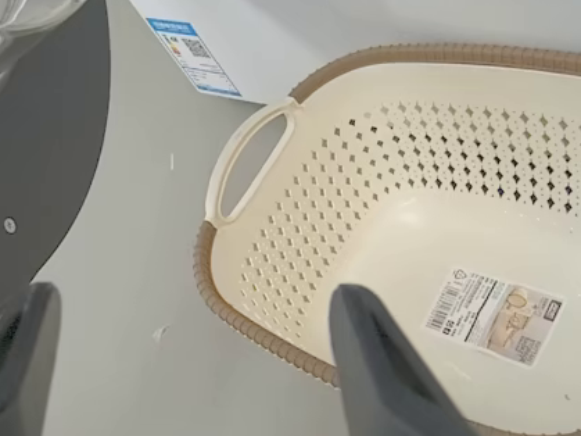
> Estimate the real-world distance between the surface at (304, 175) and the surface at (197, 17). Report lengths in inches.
7.6 in
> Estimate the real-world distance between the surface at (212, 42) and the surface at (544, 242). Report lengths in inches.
13.0 in
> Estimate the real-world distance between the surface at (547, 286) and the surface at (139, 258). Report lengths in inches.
15.0 in
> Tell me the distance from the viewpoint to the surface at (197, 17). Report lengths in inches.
24.4 in
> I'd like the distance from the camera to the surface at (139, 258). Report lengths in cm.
69.7 cm
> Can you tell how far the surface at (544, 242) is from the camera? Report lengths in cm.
53.5 cm
